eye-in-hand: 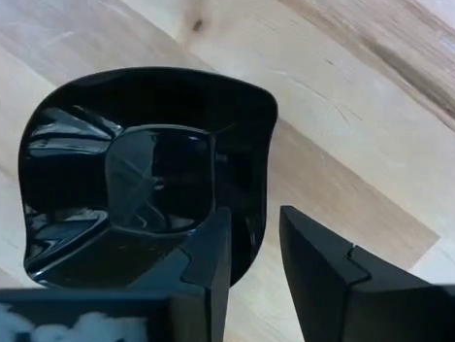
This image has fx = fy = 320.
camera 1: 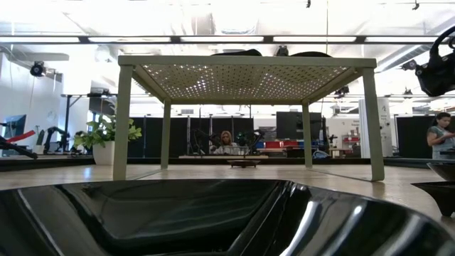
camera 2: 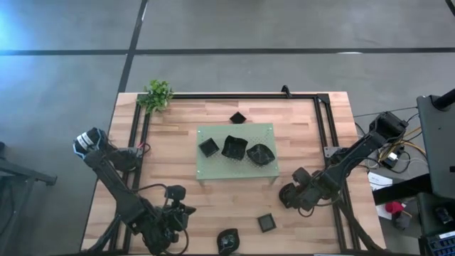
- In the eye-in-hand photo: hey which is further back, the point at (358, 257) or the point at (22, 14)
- The point at (22, 14)
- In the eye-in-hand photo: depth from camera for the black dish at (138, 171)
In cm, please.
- 11.7cm
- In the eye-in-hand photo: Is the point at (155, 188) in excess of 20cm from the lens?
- No
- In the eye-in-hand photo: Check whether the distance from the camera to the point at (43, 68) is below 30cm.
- Yes
